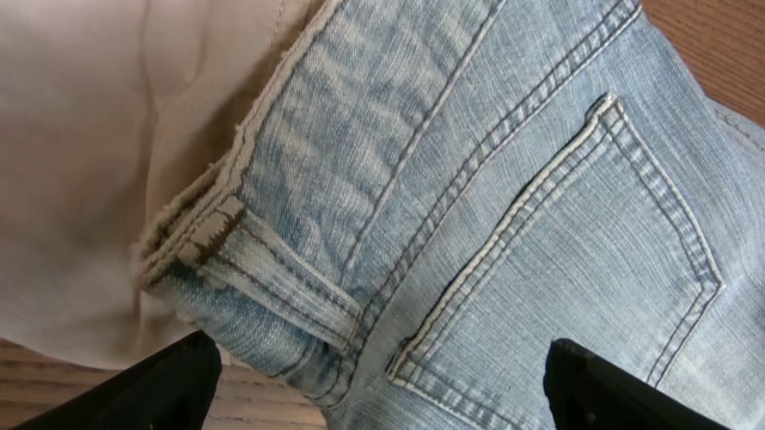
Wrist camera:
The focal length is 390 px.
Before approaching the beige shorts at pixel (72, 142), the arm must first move 0.073 metres to the left and 0.048 metres up.
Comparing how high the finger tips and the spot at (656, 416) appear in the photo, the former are higher.
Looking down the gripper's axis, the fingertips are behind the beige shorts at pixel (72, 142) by 0.019 metres.
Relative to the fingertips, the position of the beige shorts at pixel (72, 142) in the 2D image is higher.
